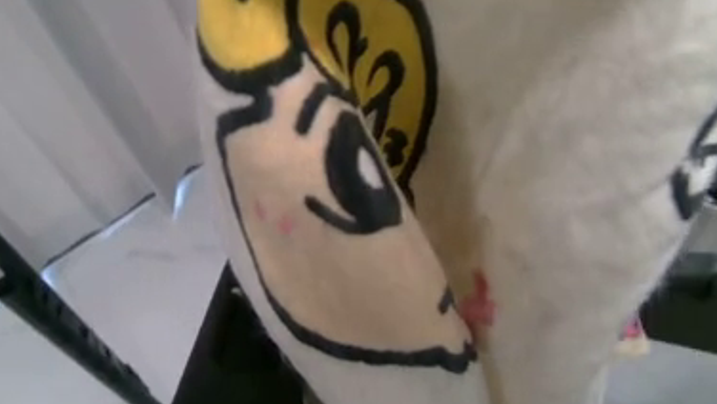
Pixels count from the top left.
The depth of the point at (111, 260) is 4.9 feet.
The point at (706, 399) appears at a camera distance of 3.5 feet.
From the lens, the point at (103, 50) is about 4.2 feet away.
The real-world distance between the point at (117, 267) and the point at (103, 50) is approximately 1.7 feet.
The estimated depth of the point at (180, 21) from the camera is 4.4 feet.
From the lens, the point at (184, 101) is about 4.9 feet away.
